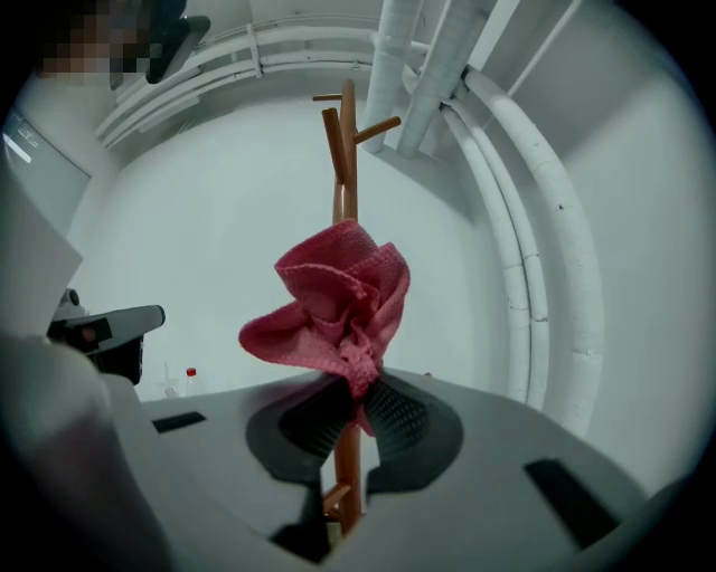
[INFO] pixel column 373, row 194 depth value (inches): 27.9
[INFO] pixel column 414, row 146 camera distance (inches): 28.1
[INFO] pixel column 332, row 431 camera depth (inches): 3.1
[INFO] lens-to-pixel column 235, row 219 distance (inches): 24.1
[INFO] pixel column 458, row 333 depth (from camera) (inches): 24.6
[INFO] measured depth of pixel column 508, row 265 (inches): 14.5
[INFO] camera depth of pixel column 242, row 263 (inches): 22.9
